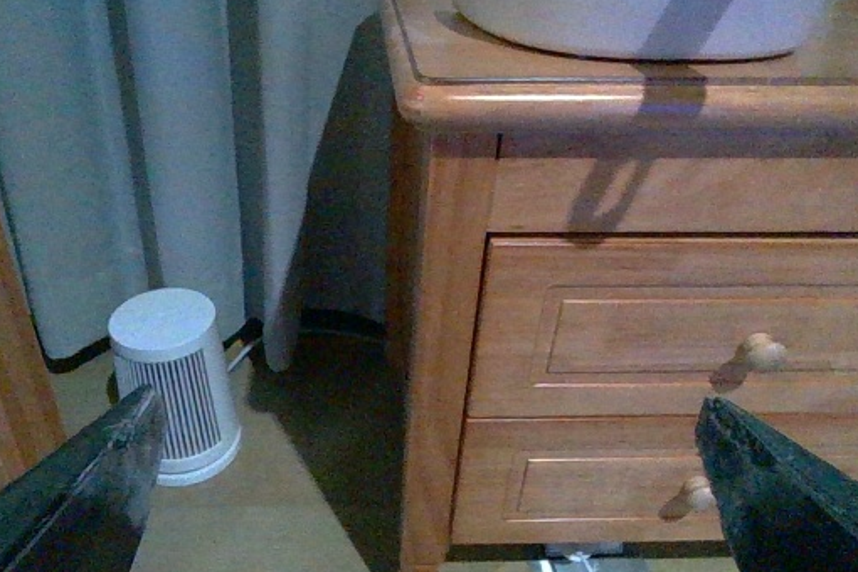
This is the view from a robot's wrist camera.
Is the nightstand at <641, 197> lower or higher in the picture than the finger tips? higher
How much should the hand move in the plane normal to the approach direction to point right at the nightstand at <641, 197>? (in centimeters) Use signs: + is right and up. 14.8, -8.4
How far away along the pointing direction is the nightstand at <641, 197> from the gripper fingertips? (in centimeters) 27.6
